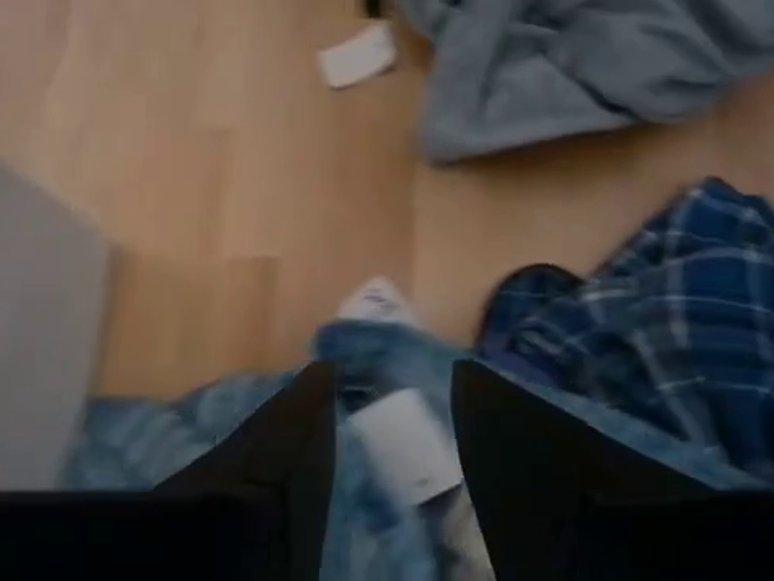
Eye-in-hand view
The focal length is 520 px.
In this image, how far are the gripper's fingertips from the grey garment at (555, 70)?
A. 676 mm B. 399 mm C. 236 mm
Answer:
C.
